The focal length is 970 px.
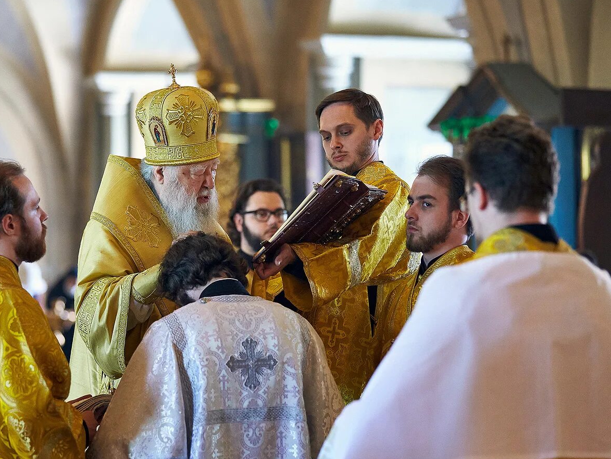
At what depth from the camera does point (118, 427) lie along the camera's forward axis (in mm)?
2734

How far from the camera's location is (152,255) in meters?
3.44

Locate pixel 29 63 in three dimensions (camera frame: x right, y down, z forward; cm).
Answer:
(-433, -261, 1504)

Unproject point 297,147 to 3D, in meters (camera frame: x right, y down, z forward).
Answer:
(-0.10, -0.93, 11.04)

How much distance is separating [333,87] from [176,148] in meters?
7.17

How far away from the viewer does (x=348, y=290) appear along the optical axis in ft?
11.3

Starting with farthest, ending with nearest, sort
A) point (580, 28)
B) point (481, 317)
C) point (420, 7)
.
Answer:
point (420, 7), point (580, 28), point (481, 317)

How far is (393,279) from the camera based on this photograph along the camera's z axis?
3.46 meters

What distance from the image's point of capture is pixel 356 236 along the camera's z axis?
3.22 m

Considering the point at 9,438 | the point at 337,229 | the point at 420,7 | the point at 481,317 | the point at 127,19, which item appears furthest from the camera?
the point at 127,19

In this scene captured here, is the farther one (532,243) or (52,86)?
(52,86)

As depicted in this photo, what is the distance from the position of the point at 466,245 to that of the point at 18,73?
13.1m

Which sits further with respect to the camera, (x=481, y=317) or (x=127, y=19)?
(x=127, y=19)

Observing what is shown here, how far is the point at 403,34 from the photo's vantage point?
10628 millimetres

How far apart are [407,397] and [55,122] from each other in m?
13.9

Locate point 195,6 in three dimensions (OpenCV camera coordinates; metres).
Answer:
(-1.36, -2.76, 11.94)

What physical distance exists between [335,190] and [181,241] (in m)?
0.48

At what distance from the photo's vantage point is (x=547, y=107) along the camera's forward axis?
6.44m

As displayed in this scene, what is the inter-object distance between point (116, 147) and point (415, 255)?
39.5ft

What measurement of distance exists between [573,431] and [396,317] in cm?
129

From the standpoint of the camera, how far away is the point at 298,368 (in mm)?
2786

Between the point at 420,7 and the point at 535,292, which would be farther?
the point at 420,7

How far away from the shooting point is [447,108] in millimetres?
7041
